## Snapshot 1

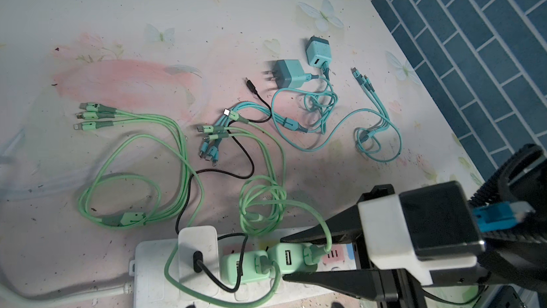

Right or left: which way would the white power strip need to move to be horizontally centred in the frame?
Right.
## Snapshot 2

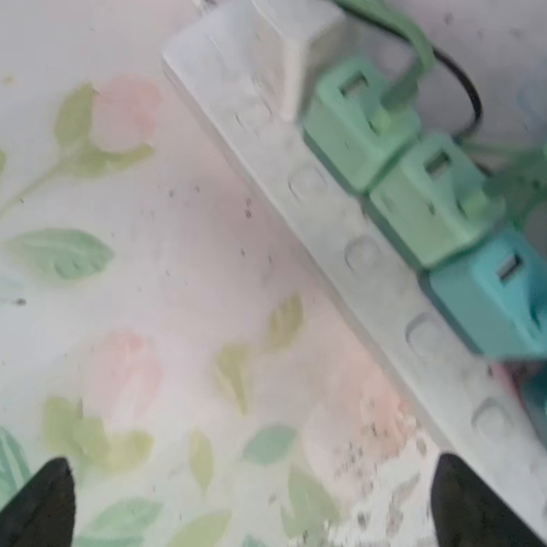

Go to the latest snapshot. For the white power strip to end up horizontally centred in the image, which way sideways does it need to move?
Left.
